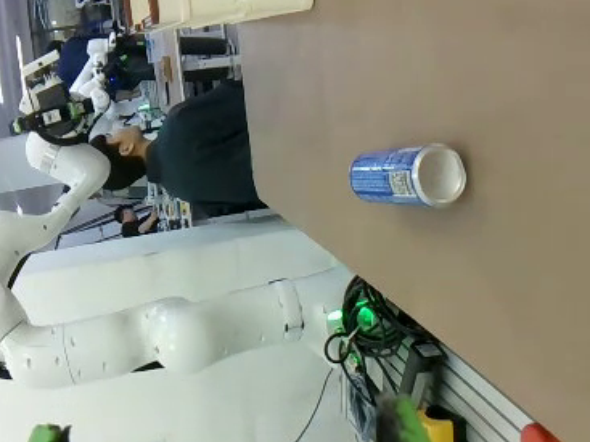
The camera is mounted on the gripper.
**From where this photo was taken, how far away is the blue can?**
17.9 inches.

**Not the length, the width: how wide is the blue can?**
1.9 inches.

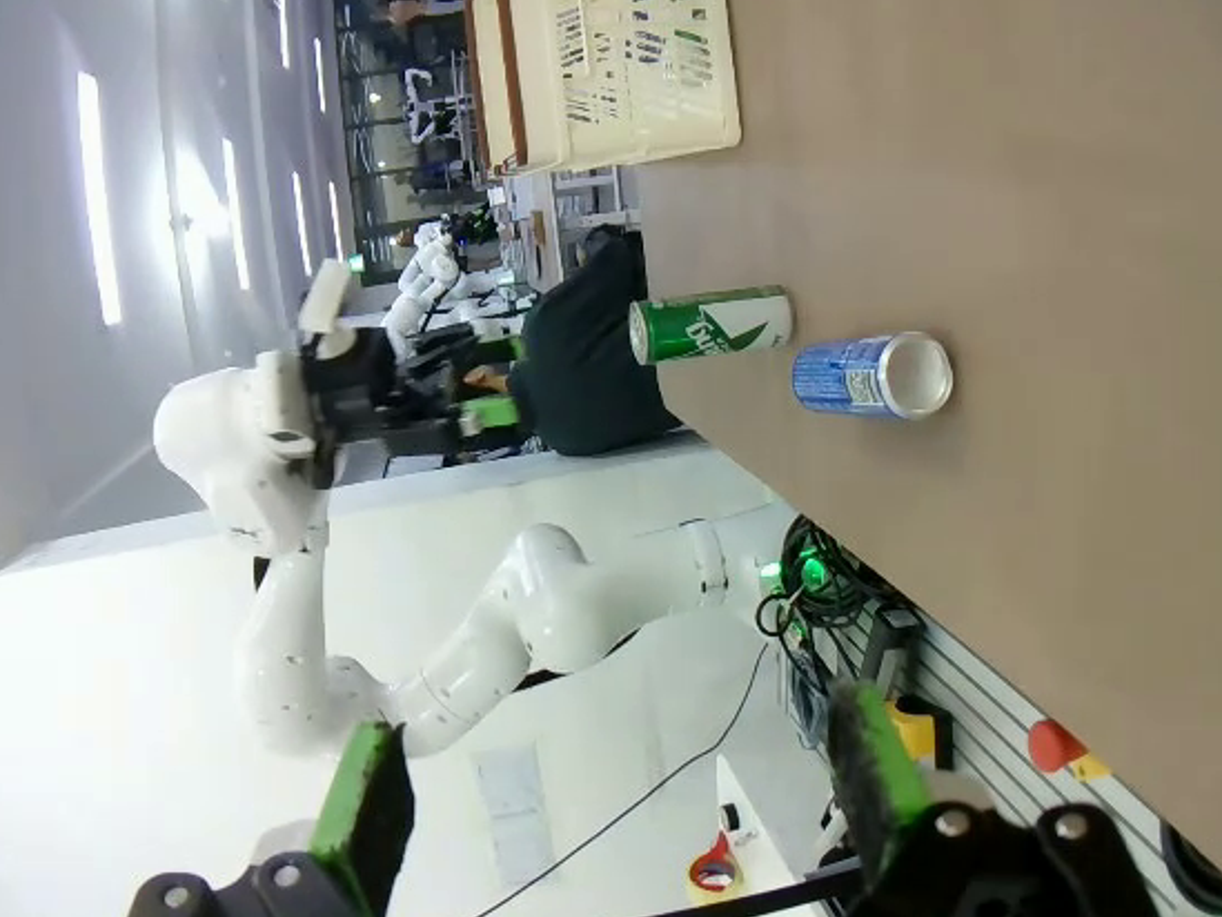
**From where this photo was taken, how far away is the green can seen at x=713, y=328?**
25.2 inches.

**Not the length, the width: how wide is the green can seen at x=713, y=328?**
2.0 inches.

